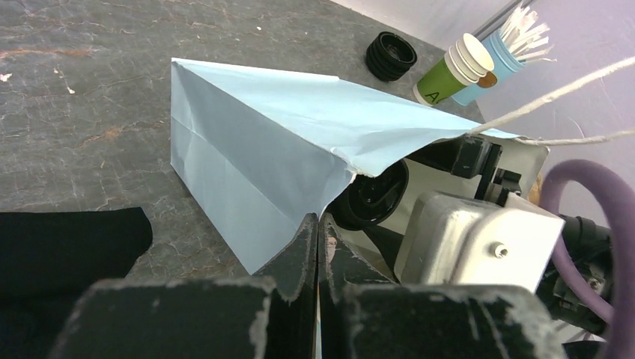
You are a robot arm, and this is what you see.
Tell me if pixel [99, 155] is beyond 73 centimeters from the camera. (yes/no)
No.
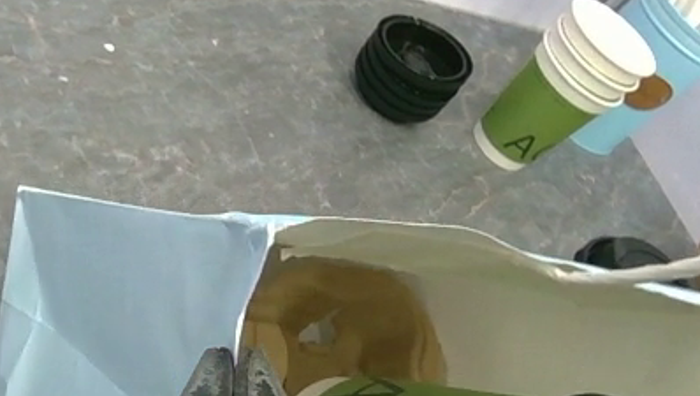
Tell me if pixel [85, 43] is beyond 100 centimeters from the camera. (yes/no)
No.
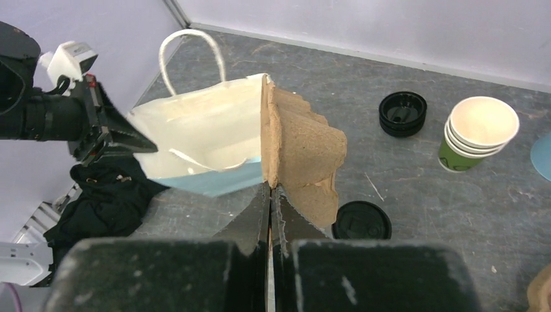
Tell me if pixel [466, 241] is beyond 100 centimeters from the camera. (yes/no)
No.
